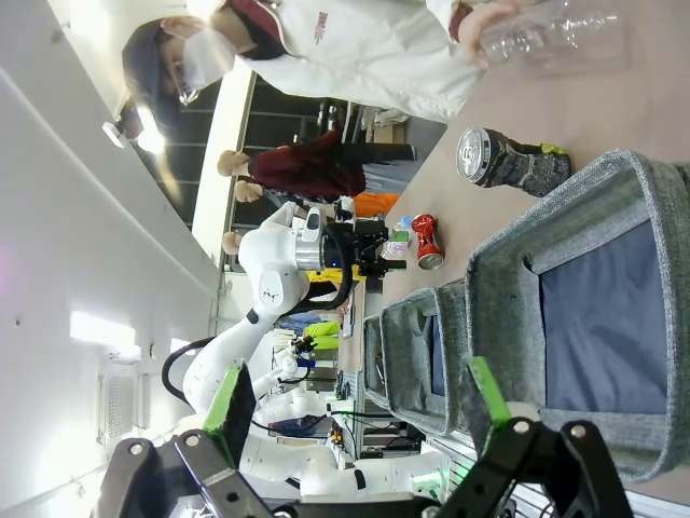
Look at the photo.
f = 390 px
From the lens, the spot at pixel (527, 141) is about 471mm away.
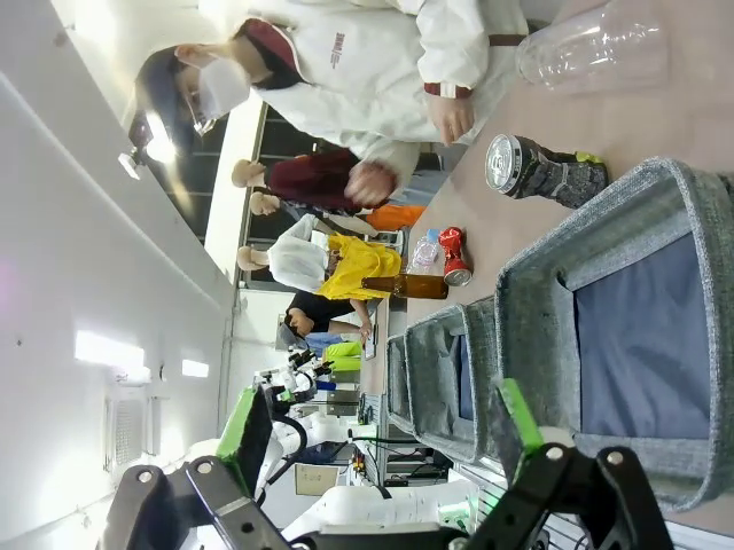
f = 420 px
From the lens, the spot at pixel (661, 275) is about 294mm away.
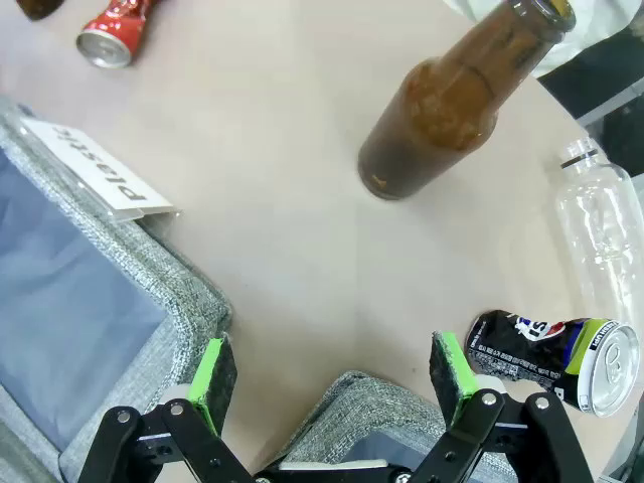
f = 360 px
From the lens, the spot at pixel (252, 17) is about 279mm away.
